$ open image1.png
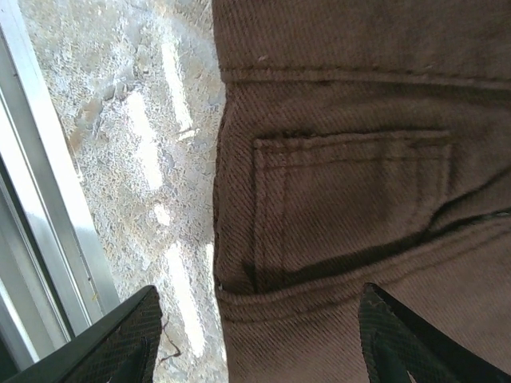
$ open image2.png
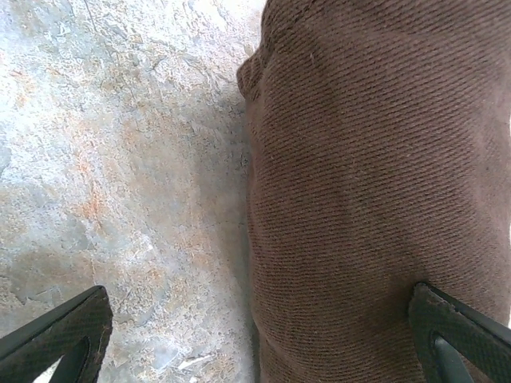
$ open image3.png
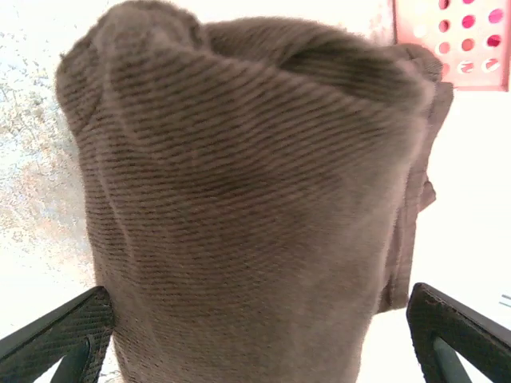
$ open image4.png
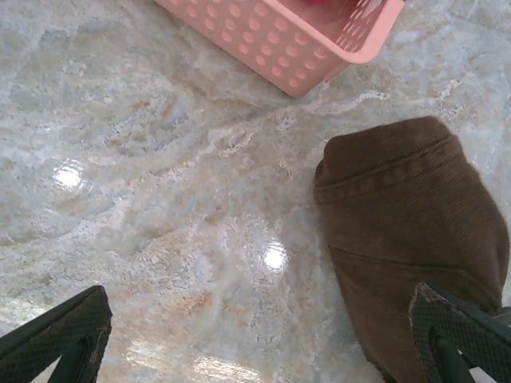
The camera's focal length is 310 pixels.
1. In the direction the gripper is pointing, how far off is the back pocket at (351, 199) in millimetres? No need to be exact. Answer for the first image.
27
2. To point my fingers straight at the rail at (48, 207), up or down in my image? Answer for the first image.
up
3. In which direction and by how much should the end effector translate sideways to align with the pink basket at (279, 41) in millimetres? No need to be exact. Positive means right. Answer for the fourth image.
13
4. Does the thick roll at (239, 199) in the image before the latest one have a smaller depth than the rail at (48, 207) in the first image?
yes
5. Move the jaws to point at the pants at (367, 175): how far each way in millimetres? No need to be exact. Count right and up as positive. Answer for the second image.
(31, 36)
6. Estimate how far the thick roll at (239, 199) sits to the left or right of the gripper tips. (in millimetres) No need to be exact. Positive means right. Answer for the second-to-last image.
-4
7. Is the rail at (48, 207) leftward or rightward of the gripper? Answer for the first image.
left
